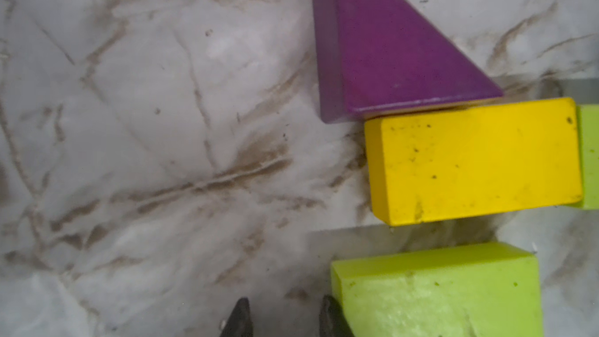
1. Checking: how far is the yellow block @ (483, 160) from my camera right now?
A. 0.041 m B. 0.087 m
B. 0.087 m
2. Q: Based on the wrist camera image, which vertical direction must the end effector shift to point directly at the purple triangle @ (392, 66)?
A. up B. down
A. up
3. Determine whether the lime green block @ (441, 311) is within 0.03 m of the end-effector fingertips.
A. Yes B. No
B. No
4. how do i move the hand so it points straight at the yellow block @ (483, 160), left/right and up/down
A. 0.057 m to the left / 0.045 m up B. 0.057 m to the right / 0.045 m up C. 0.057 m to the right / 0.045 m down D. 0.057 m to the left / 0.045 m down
B. 0.057 m to the right / 0.045 m up
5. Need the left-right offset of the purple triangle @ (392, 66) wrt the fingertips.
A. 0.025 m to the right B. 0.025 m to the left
A. 0.025 m to the right
